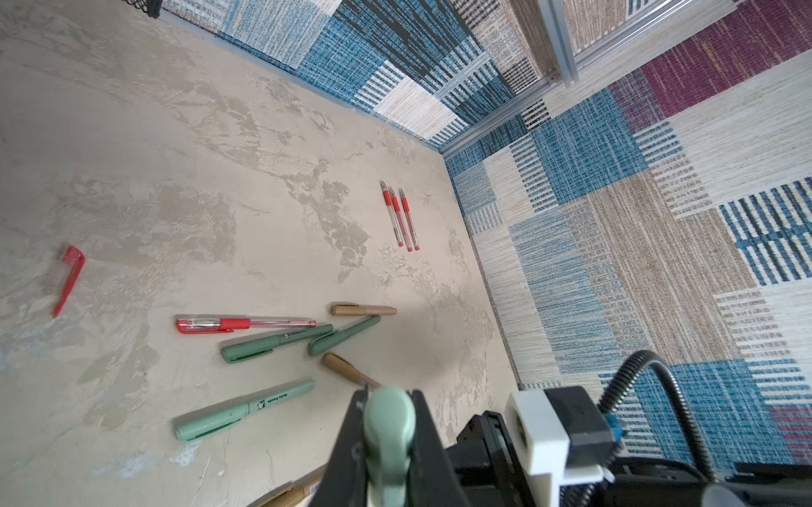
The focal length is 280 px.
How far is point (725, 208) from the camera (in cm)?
57.7
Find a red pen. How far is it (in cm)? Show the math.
Location: (193, 324)
Edges: (176, 325), (316, 325)
Size in pixels = 316 − 176 = 140 px
True size ≈ 14.6 cm
Distance = focal length × true size / size in pixels = 280 × 14.6 / 140 = 29.2 cm
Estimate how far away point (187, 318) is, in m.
0.274
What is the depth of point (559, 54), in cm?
62.0
